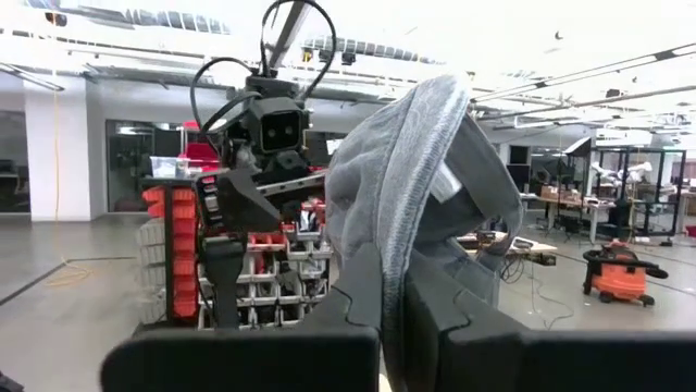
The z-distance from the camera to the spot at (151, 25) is 3.769 meters.
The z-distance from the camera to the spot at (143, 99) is 5.557 meters.
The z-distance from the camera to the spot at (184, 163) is 2.639 meters.
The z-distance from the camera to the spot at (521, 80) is 5.336 meters.
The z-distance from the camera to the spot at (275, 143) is 0.381 meters.
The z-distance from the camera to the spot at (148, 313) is 2.642 meters.
